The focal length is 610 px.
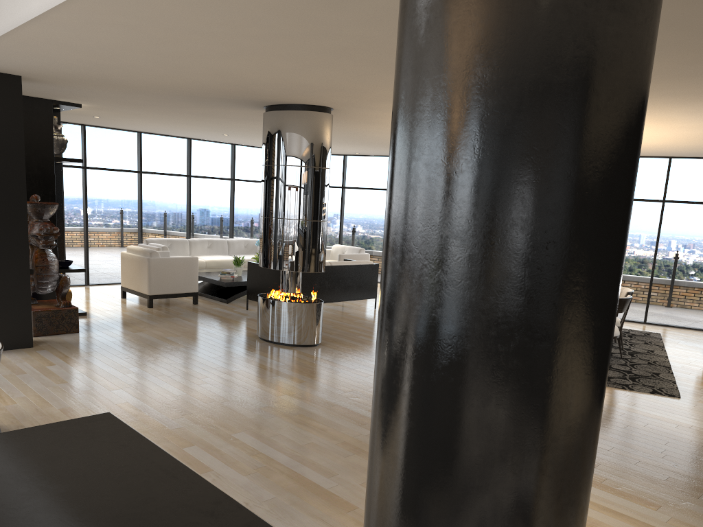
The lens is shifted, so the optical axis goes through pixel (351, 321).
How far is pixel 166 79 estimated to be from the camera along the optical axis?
5638mm

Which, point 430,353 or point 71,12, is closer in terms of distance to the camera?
point 430,353

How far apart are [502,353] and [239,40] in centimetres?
310

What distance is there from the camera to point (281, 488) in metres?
3.65

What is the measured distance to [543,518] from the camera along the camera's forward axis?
2.20 metres

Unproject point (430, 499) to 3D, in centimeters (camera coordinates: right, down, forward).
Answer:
(29, 65, 220)

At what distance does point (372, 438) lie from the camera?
2375 millimetres

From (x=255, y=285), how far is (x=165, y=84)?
3.62 meters

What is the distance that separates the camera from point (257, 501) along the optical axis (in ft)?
11.4

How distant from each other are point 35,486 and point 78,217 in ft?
33.5

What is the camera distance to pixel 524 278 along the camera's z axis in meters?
2.01

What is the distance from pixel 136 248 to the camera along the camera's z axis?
929 centimetres

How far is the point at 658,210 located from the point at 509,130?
925cm

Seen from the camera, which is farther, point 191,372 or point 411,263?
point 191,372

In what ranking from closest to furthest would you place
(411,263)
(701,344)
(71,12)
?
1. (411,263)
2. (71,12)
3. (701,344)

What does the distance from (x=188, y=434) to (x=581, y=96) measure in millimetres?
3484

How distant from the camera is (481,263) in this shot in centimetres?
201

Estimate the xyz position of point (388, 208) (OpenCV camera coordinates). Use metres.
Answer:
(0.14, -0.41, 2.20)

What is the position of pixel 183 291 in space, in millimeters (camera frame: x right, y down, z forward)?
(-2581, -465, 9318)

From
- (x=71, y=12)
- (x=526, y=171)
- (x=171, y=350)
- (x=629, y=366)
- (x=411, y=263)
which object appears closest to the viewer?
(x=526, y=171)

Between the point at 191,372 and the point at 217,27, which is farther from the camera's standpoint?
the point at 191,372

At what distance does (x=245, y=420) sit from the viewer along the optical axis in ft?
15.5

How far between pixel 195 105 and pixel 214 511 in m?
6.82
